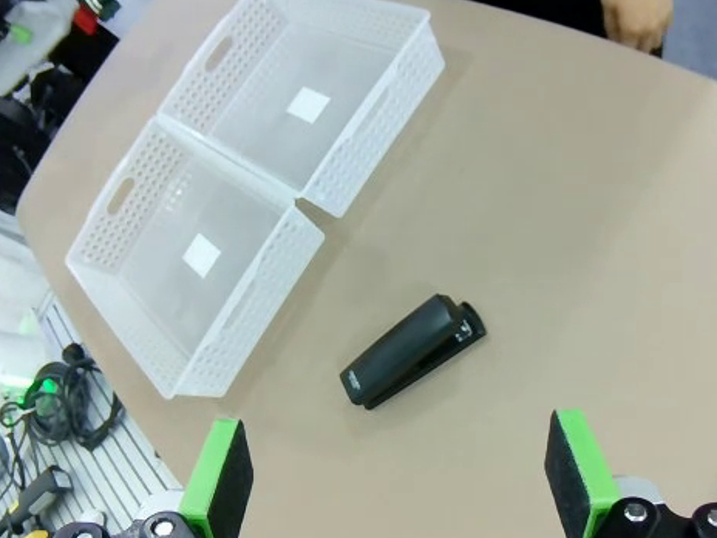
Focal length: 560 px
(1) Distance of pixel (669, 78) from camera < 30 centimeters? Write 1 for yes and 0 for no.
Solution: 0
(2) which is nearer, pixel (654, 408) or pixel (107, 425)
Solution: Pixel (654, 408)
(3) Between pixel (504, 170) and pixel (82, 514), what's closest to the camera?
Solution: Pixel (504, 170)
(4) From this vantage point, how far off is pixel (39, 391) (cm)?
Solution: 89.4 centimeters
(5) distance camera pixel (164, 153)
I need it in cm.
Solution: 66.6 centimeters
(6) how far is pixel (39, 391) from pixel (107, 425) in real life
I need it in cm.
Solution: 20.5 centimeters
